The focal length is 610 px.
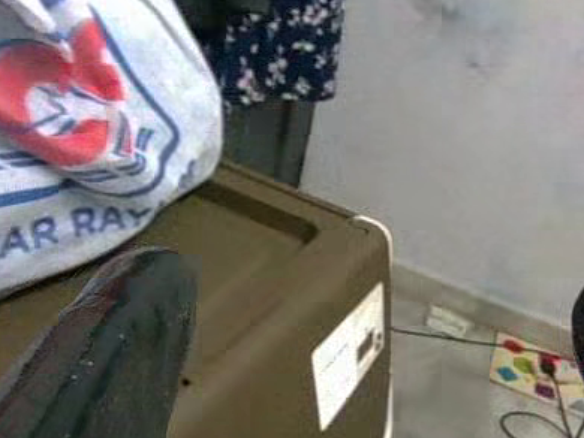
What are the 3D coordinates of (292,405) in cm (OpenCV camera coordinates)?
(0.0, 9.6, 31.0)

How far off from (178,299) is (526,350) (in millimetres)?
1498

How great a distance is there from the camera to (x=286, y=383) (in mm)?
303

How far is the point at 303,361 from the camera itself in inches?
12.44

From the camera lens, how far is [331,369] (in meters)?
0.34

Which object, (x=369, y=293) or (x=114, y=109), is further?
(x=369, y=293)

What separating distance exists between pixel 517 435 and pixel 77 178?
1160mm

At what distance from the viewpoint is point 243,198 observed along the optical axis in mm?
424

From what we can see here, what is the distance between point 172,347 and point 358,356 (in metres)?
0.29

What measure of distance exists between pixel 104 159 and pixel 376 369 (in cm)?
22.3

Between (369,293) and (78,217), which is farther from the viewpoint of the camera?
(369,293)

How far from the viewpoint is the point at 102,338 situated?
0.232ft

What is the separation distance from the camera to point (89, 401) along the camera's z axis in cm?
6.3

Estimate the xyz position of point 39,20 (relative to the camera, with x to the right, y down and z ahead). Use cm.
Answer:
(-9.5, -7.5, 24.7)

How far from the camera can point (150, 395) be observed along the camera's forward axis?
82 millimetres

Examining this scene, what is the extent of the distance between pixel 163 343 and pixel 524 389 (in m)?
1.39

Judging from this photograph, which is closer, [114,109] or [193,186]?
[114,109]

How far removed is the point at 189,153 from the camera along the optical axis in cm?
36.7

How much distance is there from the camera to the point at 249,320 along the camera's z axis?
312mm

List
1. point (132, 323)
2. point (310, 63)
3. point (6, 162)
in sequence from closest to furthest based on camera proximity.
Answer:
point (132, 323)
point (6, 162)
point (310, 63)

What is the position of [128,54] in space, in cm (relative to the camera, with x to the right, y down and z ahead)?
(-8.5, -8.5, 33.3)

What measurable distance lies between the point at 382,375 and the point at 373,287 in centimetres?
7.2

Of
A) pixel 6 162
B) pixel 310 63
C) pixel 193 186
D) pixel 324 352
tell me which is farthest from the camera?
pixel 310 63
